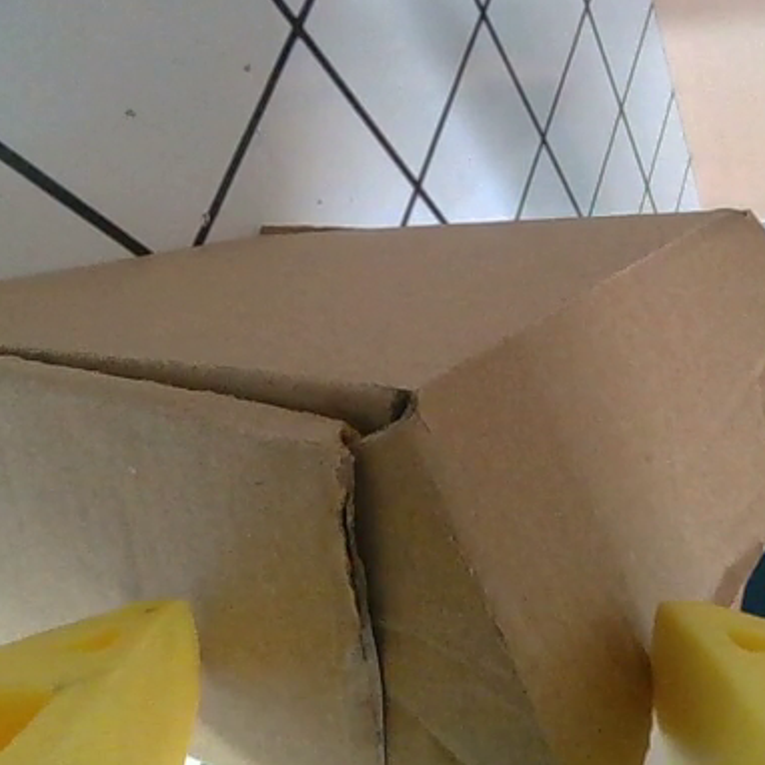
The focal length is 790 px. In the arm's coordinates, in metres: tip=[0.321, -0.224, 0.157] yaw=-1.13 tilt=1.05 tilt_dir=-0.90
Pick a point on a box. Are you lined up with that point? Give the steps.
Box: at (531, 445)
Going straight down, the gripper lands at: (418, 637)
Offset right in the picture ≈ 0.007 m
Offset up in the picture ≈ 0.023 m
Picture right, in the arm's axes = (cos(yaw), sin(yaw)) = (cos(-1.13), sin(-1.13)) = (0.427, -0.904)
Picture up, in the arm's axes = (-sin(yaw), cos(yaw)) = (0.904, 0.427)
Move = offset right * picture right + offset up * picture up = 0.007 * (0.427, -0.904) + 0.023 * (0.904, 0.427) = (0.024, 0.003) m
New position = tip + move = (0.321, -0.224) + (0.024, 0.003) = (0.345, -0.221) m
Length of the move = sqrt(0.024^2 + 0.003^2) = 0.024 m
Lined up (within 0.02 m)? 0.024 >= 0.02, so no
